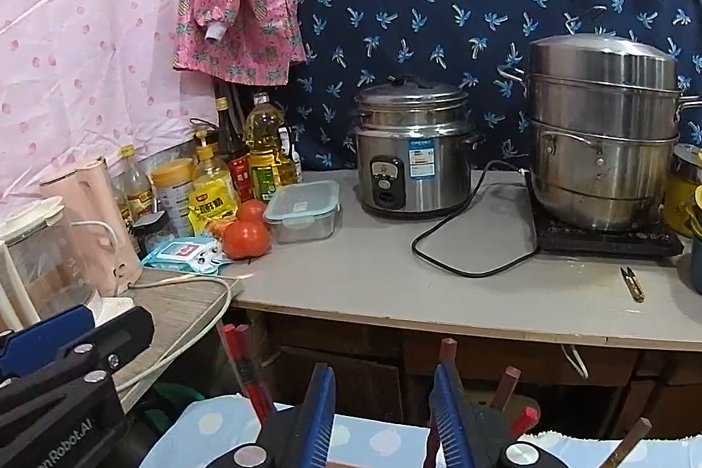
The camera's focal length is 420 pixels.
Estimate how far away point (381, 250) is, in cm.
76.0
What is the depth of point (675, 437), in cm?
70.9
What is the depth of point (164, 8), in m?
0.79
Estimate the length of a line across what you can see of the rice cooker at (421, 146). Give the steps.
Physical size ≈ 22.7 cm
Edges: (356, 144), (469, 149)
Apparent size = √((469 − 356)² + (149 − 144)²) = 113 px
